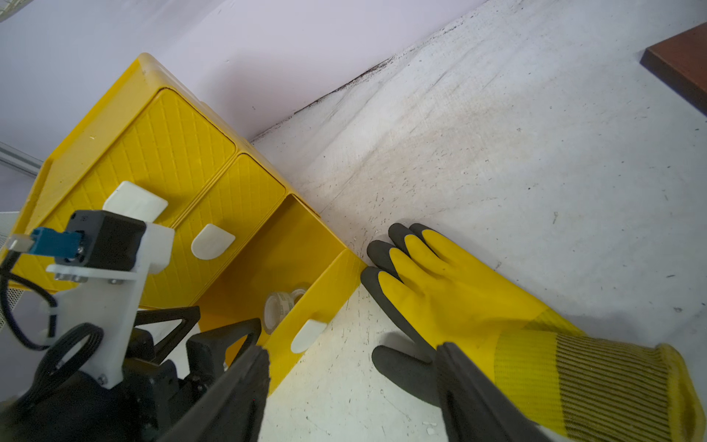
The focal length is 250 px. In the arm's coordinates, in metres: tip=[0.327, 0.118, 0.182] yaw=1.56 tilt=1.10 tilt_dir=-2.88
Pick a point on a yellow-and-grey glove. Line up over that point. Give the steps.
Yellow-and-grey glove: at (459, 290)
Where the gripper would land: (439, 375)
Gap right in the picture ≈ 0.033 m
Gap up in the picture ≈ 0.059 m
Picture right, in the arm's axes = (cos(yaw), sin(yaw)) = (cos(1.56), sin(1.56)) = (0.011, 1.000)
Picture up, in the arm's axes = (-sin(yaw), cos(yaw)) = (-1.000, 0.011)
Move = gap right × picture right + gap up × picture up = 0.033 × (0.011, 1.000) + 0.059 × (-1.000, 0.011) = (-0.059, 0.034) m
New position = tip + move = (0.327, 0.118) + (-0.059, 0.034) = (0.268, 0.152) m
Distance to move = √((-0.059)² + 0.034²) = 0.068 m
Lined up already (within 0.02 m)? 0.068 ≥ 0.02, so no
